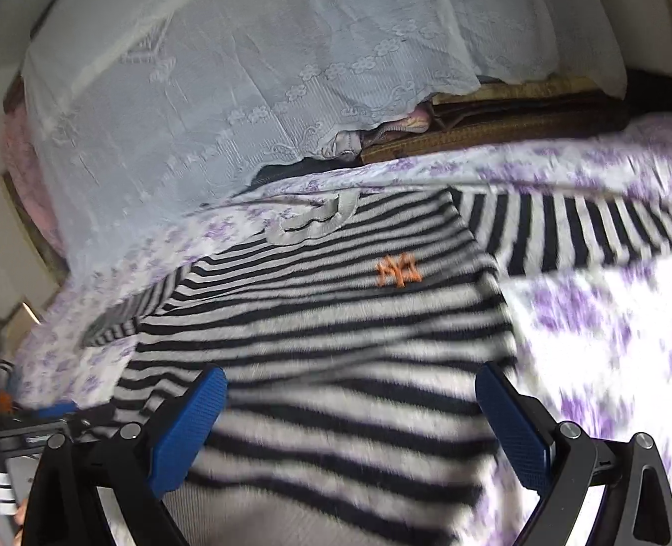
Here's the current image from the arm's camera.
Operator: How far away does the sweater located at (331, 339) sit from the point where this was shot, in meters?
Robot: 0.256 m
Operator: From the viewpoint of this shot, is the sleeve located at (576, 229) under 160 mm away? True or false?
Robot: false
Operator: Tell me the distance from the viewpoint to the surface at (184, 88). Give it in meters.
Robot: 0.638 m
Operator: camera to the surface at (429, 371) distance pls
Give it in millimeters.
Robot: 195 mm
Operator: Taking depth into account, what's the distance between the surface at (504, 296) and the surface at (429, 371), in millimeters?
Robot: 97 mm
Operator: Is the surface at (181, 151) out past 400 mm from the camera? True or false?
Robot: true
